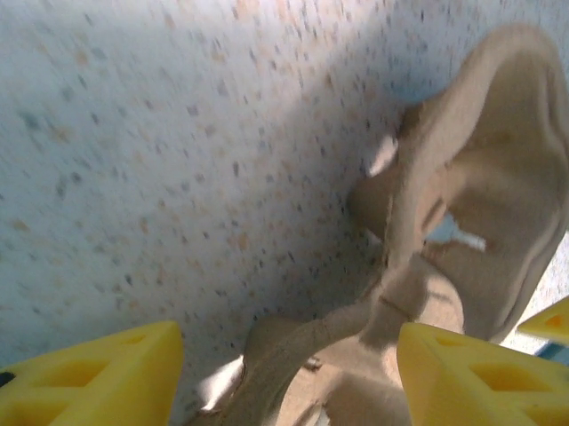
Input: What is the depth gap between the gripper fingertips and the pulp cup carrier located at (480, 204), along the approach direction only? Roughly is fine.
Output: roughly 8 centimetres
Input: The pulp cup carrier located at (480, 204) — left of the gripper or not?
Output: no
